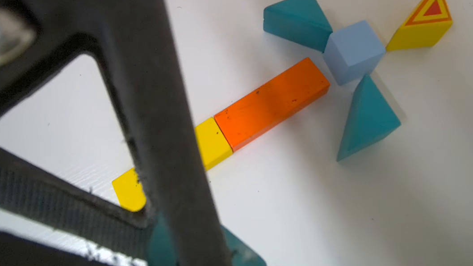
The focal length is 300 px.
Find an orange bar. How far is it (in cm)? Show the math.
Location: (302, 84)
Edge pixels: (224, 134), (321, 72)
Apparent size = sqrt((321 - 224)^2 + (134 - 72)^2) = 115 px
Real size ≈ 9.0 cm
Depth = focal length * real size / apparent size = 300 * 9.0 / 115 = 23.5 cm
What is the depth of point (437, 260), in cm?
19.5
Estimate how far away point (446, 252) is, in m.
0.20
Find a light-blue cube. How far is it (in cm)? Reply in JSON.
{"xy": [355, 50], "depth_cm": 22.3}
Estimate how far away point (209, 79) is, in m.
0.26
